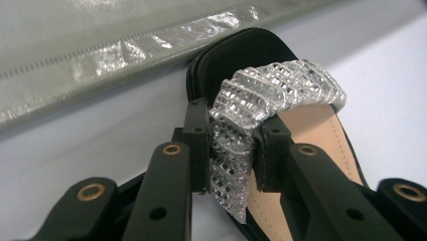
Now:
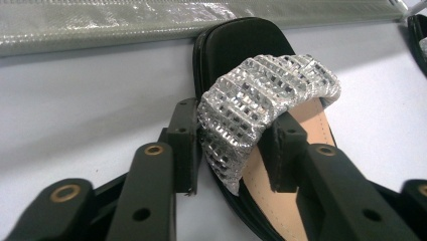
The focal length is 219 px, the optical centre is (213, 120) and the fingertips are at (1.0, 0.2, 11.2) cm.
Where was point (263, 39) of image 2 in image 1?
[257, 51]
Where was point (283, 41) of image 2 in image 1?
[281, 47]
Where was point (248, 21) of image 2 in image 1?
[242, 35]
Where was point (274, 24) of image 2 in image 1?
[270, 32]
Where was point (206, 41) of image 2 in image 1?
[198, 66]
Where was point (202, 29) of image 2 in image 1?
[199, 51]
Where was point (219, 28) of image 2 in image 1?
[211, 50]
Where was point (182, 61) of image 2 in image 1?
[179, 88]
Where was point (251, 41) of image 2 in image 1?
[242, 56]
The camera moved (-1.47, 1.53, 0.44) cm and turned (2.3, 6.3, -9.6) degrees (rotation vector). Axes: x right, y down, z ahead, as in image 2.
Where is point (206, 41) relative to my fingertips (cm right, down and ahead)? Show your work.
Match in image 1: (198, 66)
Lens distortion: small
Corrected for the turn = (198, 66) rotated by (-2.3, -6.3, 9.6) degrees = (182, 71)
Disparity in y = 71 - 41 = 30 px
Pixels from centre = 71 - 120 = -49 px
Depth = (focal length * move down - pixels from centre * move ahead) / disparity = (219 * 1.53 - (-49) * 0.44) / 30 = (335.07 - (-21.56)) / 30 = 356.63 / 30 = 11.9 cm
Right of the camera = (x - centre x) * depth / focal length = (206 - 213) * 11.9 / 219 = -0.4 cm
Down from the camera = (y - centre y) * depth / focal length = (41 - 120) * 11.9 / 219 = -4.3 cm
From the fingertips = (right, down, depth) - fingertips = (-0.4, -4.3, 11.9) - (1.0, 0.2, 11.2) = (-1.4, -4.5, 0.7) cm
Between the fingers? no
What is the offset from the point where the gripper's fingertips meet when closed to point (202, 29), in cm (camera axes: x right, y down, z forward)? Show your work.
Match in image 1: (199, 51)
Lens distortion: small
Corrected for the turn = (199, 51) rotated by (-2.3, -6.3, 9.6) degrees = (186, 56)
Disparity in y = 56 - 29 = 27 px
Pixels from centre = 56 - 120 = -64 px
Depth = (focal length * move down - pixels from centre * move ahead) / disparity = (219 * 1.53 - (-64) * 0.44) / 27 = (335.07 - (-28.16)) / 27 = 363.23 / 27 = 13.5 cm
Right of the camera = (x - centre x) * depth / focal length = (202 - 213) * 13.5 / 219 = -0.7 cm
Down from the camera = (y - centre y) * depth / focal length = (29 - 120) * 13.5 / 219 = -5.6 cm
From the fingertips = (right, down, depth) - fingertips = (-0.7, -5.6, 13.5) - (1.0, 0.2, 11.2) = (-1.7, -5.8, 2.3) cm
Between the fingers? no
